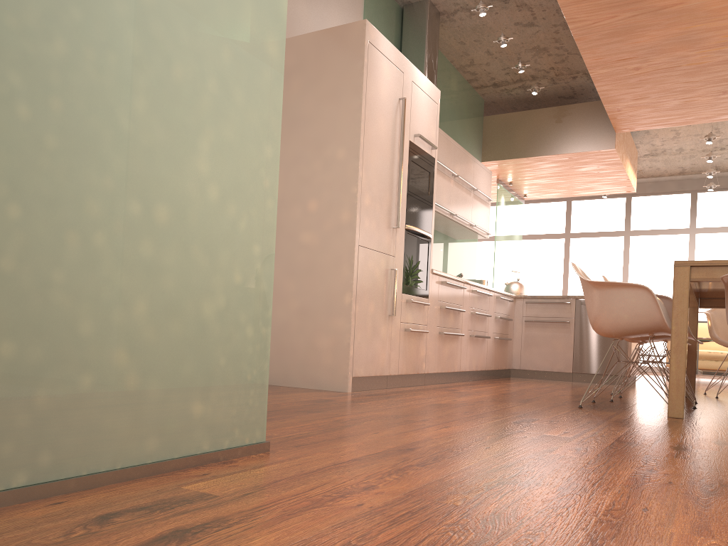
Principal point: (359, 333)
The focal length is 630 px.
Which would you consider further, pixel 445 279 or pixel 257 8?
pixel 445 279

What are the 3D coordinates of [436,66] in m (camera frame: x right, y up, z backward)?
(0.72, 2.47, -5.80)

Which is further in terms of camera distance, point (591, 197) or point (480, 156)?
point (591, 197)

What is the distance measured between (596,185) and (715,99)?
2674mm

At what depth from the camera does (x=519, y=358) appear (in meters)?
6.80

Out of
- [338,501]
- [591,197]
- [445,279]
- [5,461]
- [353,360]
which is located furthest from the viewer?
[591,197]

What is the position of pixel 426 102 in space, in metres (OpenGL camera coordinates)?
(0.49, 1.71, -4.63)

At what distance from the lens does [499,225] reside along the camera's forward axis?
342 inches

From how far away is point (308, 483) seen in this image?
53.9 inches

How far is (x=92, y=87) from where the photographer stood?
1.22 m

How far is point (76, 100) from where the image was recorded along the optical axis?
3.89 ft

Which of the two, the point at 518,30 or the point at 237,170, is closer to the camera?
the point at 237,170

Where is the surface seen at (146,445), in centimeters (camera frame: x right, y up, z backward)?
(-46, -24, -137)

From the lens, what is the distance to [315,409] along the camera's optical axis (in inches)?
111

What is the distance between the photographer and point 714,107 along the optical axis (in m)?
6.21

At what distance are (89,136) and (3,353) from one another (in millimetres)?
446

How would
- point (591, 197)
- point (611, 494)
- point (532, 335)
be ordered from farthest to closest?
point (591, 197) > point (532, 335) > point (611, 494)

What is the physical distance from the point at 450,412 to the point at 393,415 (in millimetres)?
362

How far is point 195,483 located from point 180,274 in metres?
0.47

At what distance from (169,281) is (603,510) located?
1040 millimetres

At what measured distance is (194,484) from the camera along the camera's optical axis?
131 centimetres

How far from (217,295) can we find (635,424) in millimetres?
2111

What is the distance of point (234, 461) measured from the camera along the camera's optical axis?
1.58 metres
